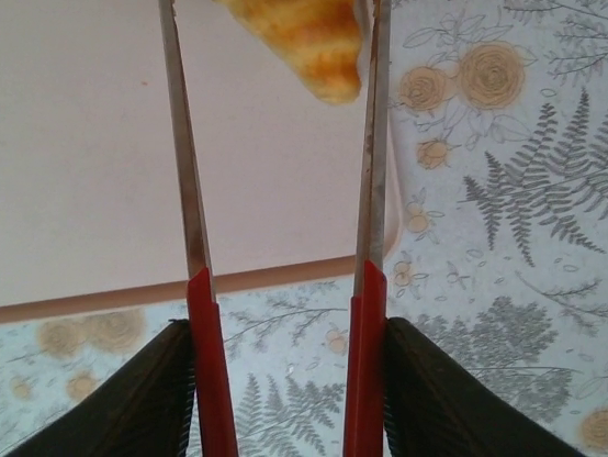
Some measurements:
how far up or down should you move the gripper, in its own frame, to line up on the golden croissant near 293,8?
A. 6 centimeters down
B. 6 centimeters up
B
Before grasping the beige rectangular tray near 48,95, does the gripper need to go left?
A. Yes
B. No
A
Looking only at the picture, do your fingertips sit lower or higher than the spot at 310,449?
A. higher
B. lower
A
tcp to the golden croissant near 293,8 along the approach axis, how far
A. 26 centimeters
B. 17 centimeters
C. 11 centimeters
B
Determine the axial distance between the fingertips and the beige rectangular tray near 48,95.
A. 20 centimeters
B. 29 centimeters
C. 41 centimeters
A
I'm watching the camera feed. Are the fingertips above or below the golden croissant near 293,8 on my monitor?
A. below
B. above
A
